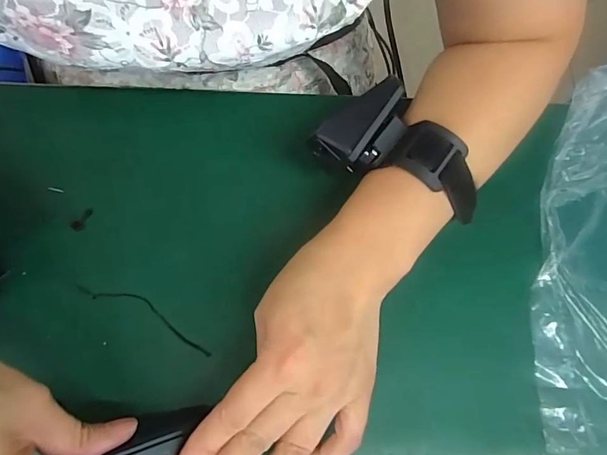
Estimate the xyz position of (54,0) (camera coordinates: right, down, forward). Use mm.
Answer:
(-120, -109, 196)

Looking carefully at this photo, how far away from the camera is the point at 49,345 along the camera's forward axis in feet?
0.838

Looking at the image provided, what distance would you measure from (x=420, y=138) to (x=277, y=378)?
0.150 metres

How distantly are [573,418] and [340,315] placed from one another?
160 mm

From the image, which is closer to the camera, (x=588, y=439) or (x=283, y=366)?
(x=283, y=366)

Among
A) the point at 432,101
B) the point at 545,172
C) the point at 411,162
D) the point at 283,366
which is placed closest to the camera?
the point at 283,366

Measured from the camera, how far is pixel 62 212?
0.926ft

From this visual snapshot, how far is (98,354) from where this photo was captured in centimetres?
25.5

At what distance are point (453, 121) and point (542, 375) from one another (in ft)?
0.552

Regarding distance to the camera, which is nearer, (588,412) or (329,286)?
(329,286)

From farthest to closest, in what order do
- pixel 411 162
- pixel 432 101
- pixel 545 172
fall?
pixel 545 172, pixel 432 101, pixel 411 162

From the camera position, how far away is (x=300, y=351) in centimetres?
19.7

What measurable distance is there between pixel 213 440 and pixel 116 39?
212 mm

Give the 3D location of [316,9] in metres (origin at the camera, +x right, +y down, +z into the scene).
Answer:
(0.006, -0.109, 0.203)

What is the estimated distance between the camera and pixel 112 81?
318 millimetres

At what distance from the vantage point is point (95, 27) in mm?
210

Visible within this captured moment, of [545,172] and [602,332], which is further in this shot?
[545,172]

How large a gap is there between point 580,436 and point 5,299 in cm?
36.2

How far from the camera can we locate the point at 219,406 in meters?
0.206

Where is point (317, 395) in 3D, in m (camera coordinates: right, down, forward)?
(0.007, 0.082, 0.200)

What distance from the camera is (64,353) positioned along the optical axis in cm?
25.4

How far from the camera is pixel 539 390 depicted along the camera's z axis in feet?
0.833

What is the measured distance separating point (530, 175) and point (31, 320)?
1.168 ft
